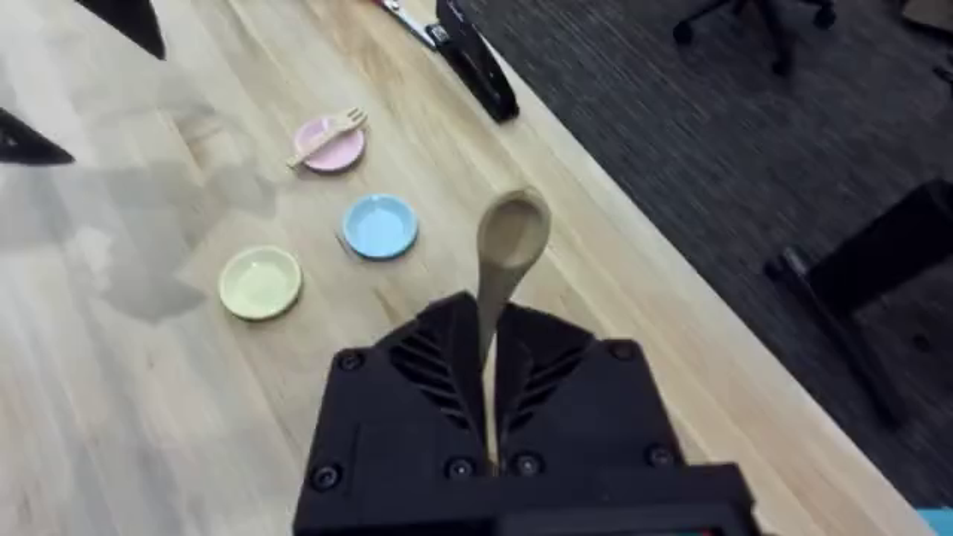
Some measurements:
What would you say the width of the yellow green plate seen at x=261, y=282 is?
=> 81 millimeters
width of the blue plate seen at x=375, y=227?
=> 80 millimeters
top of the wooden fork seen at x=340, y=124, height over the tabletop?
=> 17 millimeters
